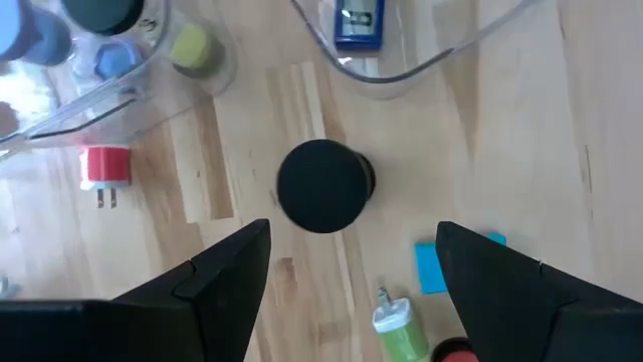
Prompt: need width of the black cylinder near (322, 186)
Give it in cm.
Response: ~4.5 cm

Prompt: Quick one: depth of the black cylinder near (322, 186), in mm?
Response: ~157 mm

